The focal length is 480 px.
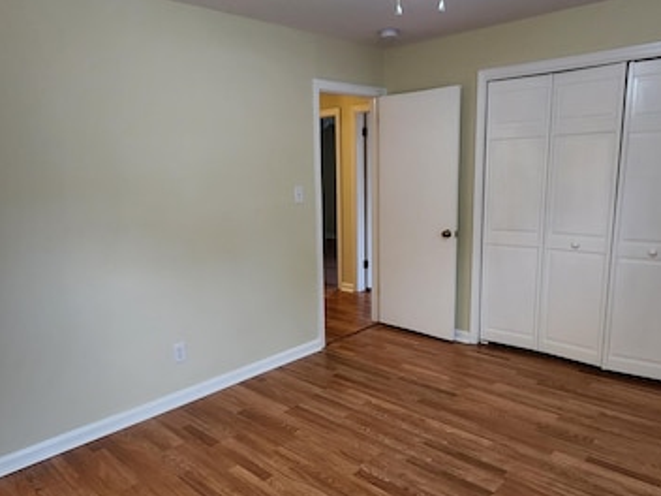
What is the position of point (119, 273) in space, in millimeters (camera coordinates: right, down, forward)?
(-1151, 145, 2606)

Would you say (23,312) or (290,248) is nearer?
(23,312)

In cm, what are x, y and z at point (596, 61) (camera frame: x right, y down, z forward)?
(166, -116, 309)

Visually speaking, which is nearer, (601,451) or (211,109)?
(601,451)

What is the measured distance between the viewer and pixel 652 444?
2.42 m

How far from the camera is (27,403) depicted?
232 centimetres

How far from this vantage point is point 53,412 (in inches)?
95.1

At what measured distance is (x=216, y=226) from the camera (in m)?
3.03

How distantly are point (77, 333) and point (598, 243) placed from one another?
3.22 meters

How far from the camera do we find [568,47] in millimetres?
3182

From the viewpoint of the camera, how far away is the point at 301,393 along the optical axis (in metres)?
3.07

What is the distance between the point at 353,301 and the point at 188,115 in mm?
3044

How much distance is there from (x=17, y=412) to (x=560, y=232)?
3.43 m

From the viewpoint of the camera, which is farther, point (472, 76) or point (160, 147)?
point (472, 76)

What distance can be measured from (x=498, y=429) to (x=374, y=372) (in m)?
0.99

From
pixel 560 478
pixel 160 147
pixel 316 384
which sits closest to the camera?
pixel 560 478

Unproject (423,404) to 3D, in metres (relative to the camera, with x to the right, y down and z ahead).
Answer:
(0.56, 0.96, 2.88)

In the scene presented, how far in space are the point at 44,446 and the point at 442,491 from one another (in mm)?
1971

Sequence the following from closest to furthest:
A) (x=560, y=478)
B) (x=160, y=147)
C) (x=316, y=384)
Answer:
(x=560, y=478) → (x=160, y=147) → (x=316, y=384)

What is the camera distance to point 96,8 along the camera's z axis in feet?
8.01

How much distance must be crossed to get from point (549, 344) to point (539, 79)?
73.7 inches

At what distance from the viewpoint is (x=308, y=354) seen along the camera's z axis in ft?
12.2

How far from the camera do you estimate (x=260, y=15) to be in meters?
3.06
